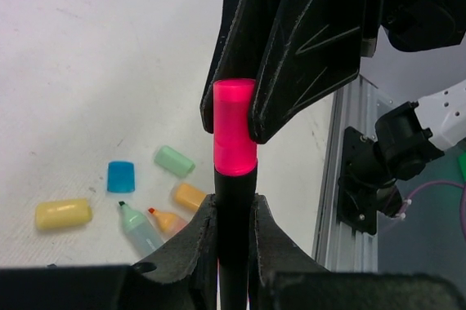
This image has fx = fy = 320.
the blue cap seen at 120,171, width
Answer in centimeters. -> 2.5 centimeters.
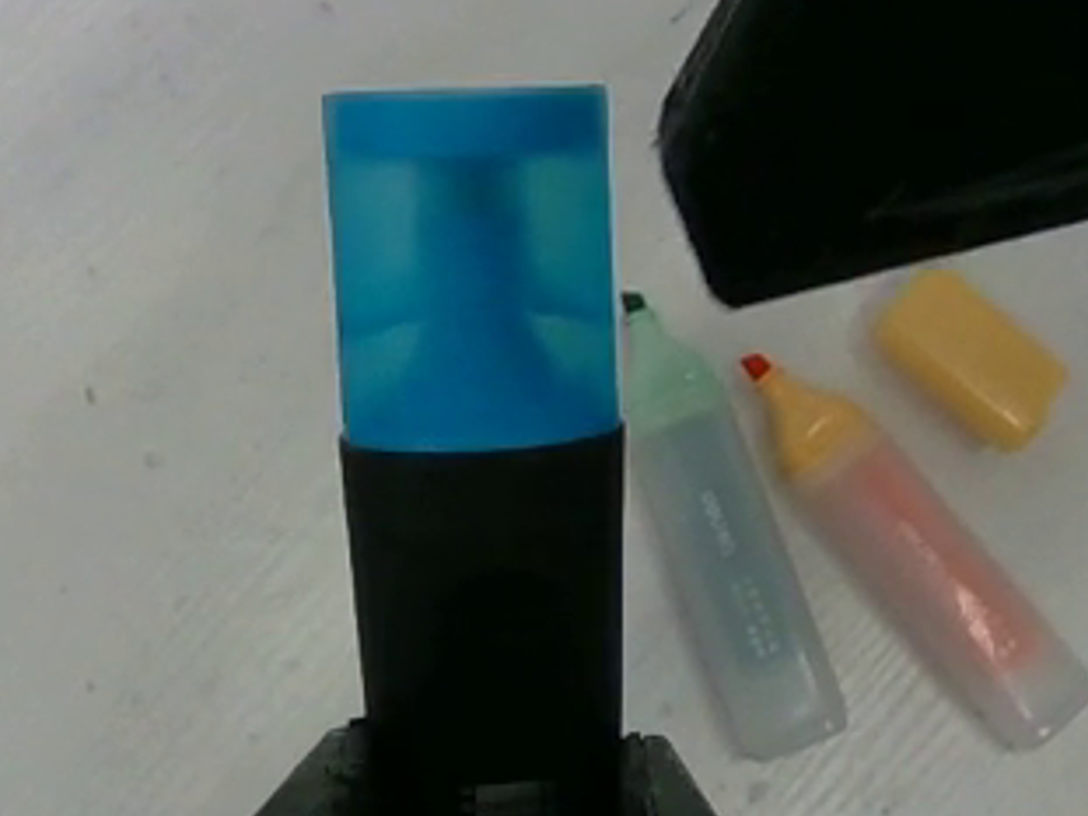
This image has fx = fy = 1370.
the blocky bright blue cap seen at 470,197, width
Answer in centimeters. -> 2.5 centimeters.
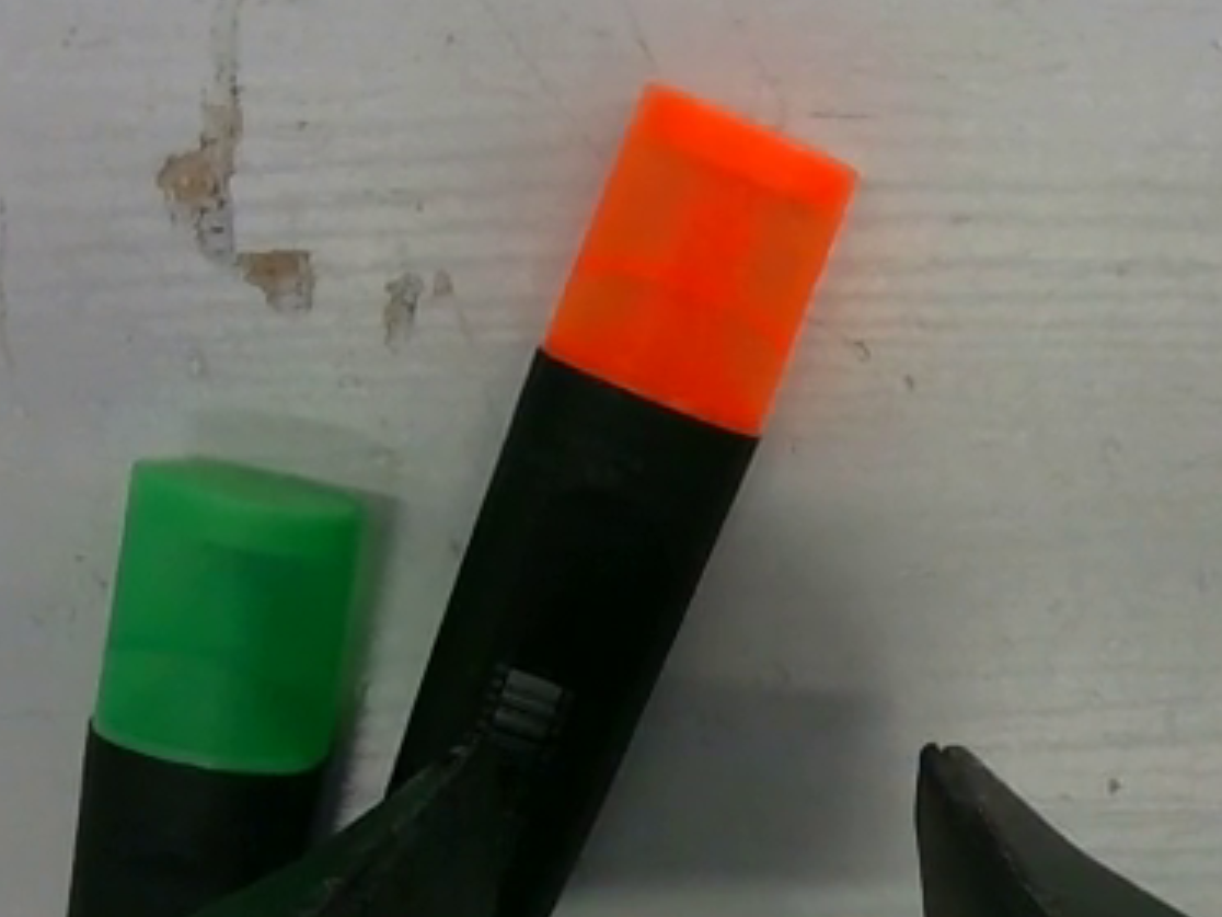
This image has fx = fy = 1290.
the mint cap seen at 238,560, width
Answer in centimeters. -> 2.6 centimeters.
